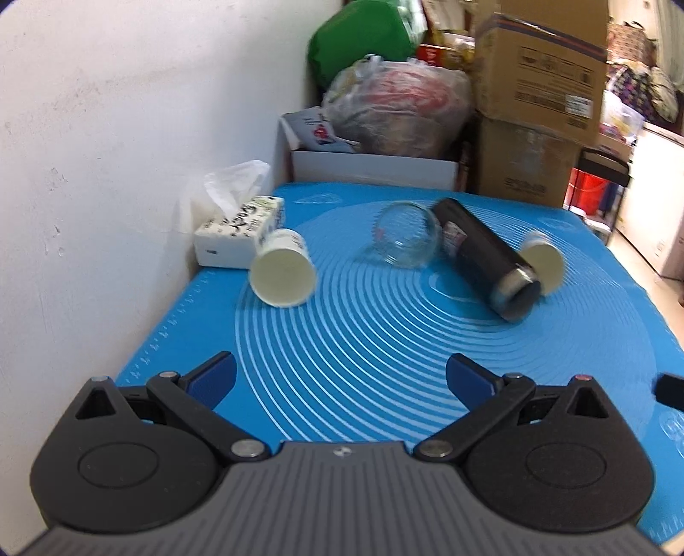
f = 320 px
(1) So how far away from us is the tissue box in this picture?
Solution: ~36.9 centimeters.
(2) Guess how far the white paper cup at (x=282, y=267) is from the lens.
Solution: ~31.8 centimeters.
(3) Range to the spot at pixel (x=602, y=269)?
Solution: ~39.9 centimeters.
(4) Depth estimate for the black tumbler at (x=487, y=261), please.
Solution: ~31.7 centimeters.
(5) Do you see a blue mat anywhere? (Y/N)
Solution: Y.
